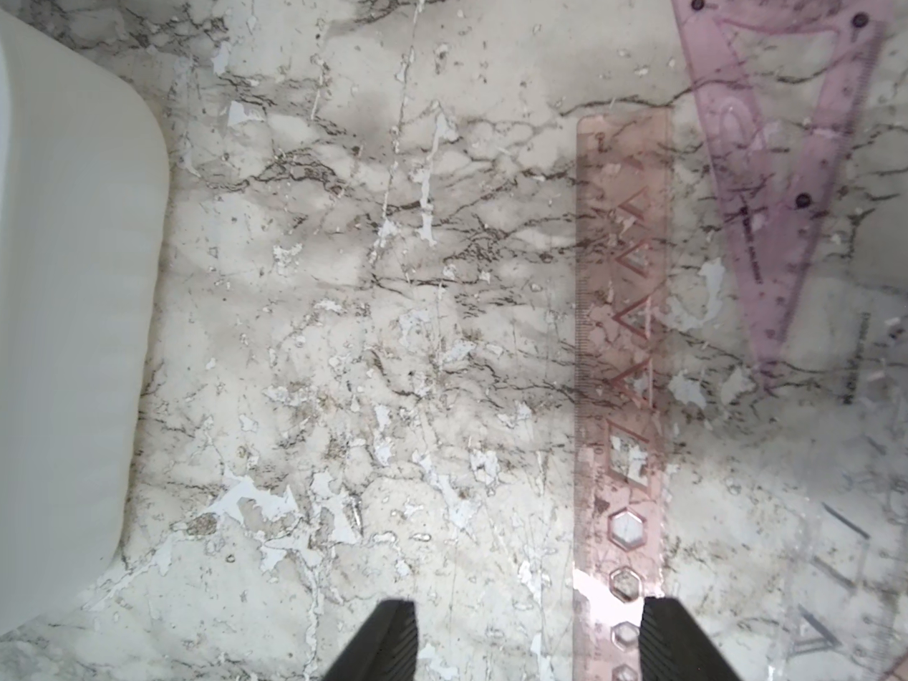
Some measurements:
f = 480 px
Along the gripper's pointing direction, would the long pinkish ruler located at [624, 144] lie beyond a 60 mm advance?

Yes.

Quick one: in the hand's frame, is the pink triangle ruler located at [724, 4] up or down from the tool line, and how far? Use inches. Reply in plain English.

In the gripper frame, the vertical correction needed to align with the pink triangle ruler located at [724, 4] is 4.5 in up.

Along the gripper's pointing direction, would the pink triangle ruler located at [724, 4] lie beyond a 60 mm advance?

Yes.

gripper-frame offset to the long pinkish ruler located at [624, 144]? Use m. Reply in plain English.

Measured from the fingertips in the gripper frame, the long pinkish ruler located at [624, 144] lies 0.035 m to the right, 0.076 m up and 0.112 m forward.

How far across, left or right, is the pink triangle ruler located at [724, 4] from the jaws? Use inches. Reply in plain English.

For the fingers to line up with the pink triangle ruler located at [724, 4], the hand should shift 2.5 in to the right.

